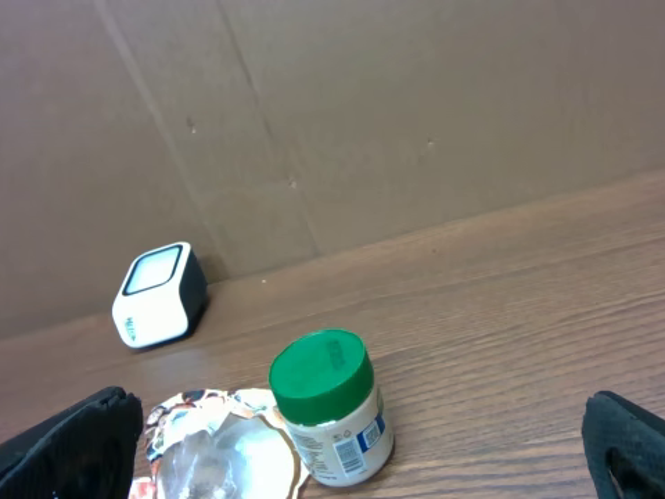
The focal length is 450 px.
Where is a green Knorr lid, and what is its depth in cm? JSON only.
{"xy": [320, 369], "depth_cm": 28.4}
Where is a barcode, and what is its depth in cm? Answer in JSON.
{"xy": [351, 458], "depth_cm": 28.4}
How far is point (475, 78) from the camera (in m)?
0.55
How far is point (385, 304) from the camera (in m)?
0.49
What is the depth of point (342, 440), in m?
0.28
